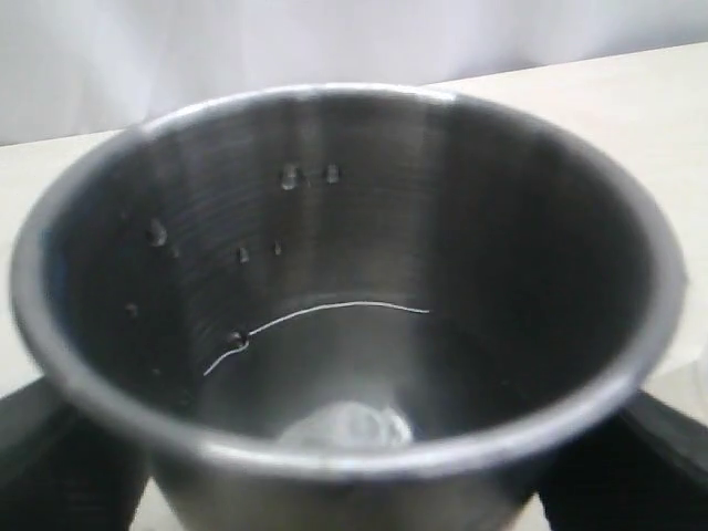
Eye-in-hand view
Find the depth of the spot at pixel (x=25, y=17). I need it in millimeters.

326

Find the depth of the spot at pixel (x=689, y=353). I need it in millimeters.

213

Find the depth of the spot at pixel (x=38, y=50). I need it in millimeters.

338

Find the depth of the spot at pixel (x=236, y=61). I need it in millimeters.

386

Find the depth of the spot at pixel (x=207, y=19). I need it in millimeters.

363

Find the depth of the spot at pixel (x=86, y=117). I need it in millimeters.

374

